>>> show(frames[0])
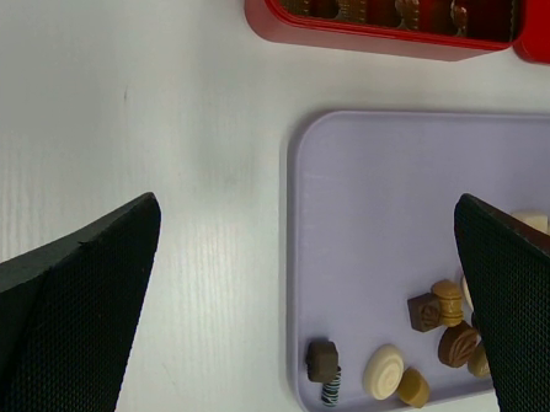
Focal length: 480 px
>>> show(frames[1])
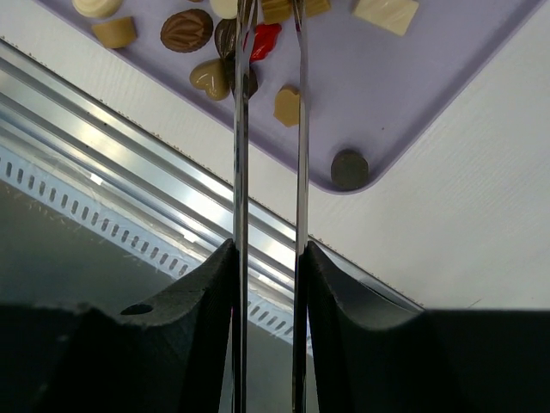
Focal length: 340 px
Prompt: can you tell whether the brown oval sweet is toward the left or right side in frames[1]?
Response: left

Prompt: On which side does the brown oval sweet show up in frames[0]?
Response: right

